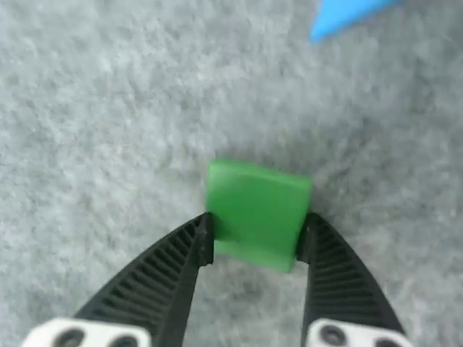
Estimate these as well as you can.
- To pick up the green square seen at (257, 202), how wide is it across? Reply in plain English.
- From the image, the width of the green square seen at (257, 202) is estimated at 3.5 cm.
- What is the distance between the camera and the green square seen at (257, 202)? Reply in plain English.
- In this image, the depth of the green square seen at (257, 202) is roughly 11.0 cm.
